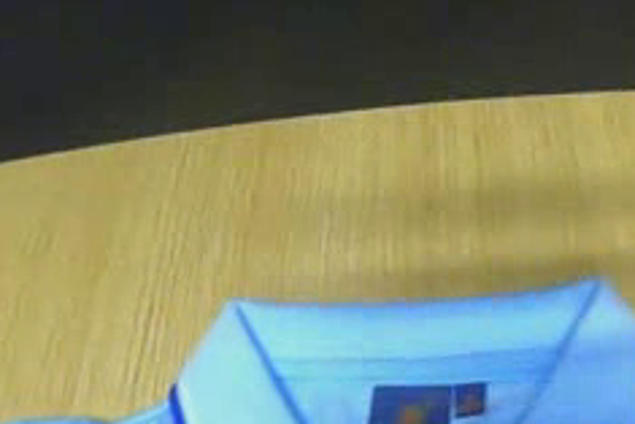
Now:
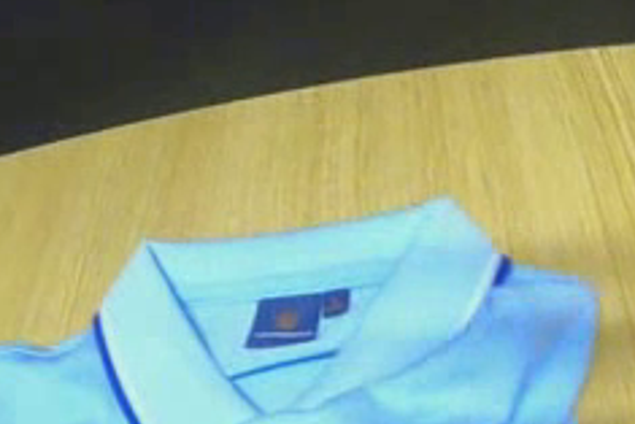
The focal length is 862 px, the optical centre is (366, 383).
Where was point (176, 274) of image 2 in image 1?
[271, 343]
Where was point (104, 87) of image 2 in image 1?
[167, 87]
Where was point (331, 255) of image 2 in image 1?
[466, 339]
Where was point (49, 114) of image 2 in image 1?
[98, 114]
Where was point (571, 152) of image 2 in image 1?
out of view
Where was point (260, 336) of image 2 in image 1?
out of view
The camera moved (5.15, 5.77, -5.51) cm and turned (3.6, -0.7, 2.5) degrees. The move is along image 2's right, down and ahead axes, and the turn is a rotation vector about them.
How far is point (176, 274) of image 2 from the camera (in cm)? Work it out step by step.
In image 1: (271, 343)
Lens distortion: too large to triangulate
Depth: about 36.8 cm
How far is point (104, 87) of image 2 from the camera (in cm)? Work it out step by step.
In image 1: (167, 87)
Lens distortion: too large to triangulate
Depth: about 43.9 cm
